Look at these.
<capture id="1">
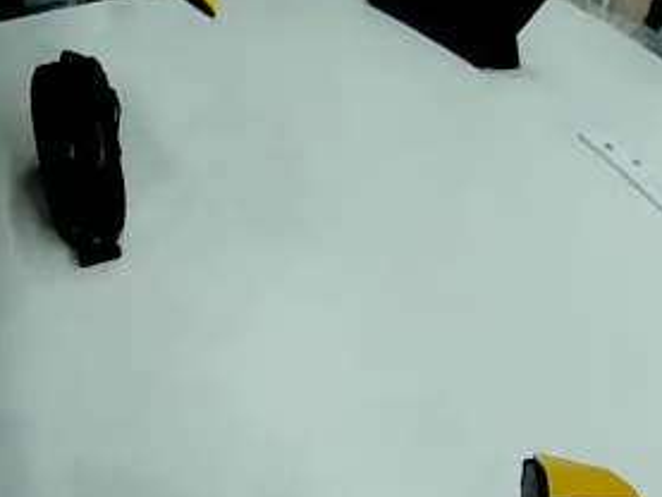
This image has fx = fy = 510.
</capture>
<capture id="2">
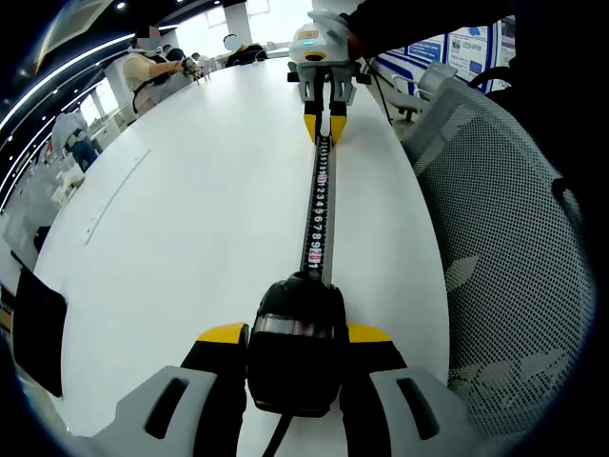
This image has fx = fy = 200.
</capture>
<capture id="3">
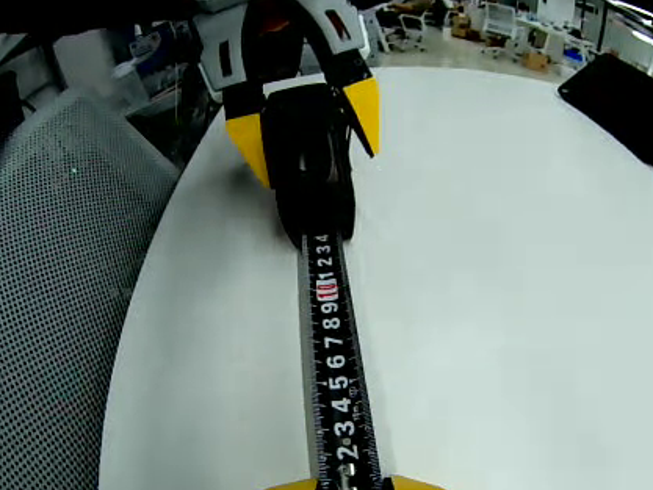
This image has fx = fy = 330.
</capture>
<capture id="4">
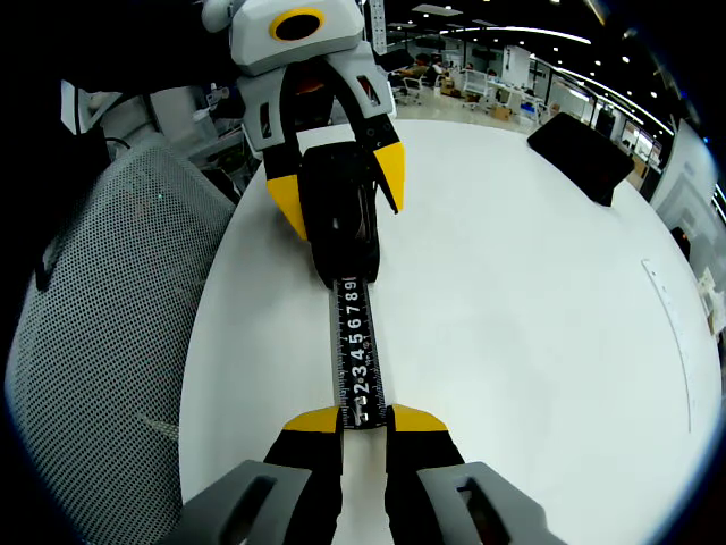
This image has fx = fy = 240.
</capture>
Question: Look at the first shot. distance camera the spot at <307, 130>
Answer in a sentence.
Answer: The camera is 36.3 centimeters from the spot at <307, 130>.

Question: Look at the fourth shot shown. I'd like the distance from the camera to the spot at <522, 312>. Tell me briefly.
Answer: Depth: 15.4 centimeters.

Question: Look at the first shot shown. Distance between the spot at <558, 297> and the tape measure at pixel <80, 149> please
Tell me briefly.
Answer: Roughly 28.8 centimeters in a straight line.

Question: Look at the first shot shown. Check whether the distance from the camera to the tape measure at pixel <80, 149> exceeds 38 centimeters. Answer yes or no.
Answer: No

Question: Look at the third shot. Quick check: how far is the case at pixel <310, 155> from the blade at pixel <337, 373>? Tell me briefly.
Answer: 11.8 centimeters

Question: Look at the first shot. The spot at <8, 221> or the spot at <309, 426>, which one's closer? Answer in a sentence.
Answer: I'd say the spot at <309, 426>.

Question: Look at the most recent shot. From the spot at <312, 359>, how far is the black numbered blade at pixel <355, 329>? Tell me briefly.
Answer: 3.5 centimeters

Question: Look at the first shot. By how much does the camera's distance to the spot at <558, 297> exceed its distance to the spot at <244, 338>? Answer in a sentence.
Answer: It's 5.6 centimeters farther away.

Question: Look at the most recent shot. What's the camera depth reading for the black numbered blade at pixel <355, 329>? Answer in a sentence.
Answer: The black numbered blade at pixel <355, 329> sits about 14.3 centimeters away.

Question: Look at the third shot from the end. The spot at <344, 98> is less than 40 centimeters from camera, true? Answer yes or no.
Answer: Yes

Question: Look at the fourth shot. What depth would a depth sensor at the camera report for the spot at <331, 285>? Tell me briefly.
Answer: Close to 16.9 centimeters.

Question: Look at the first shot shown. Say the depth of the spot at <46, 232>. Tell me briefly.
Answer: Depth: 25.4 centimeters.

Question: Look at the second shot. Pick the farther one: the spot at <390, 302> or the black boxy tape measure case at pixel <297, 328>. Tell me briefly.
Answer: The spot at <390, 302>, by depth.

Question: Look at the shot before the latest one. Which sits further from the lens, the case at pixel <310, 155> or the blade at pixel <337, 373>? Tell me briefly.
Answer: Looks like the case.

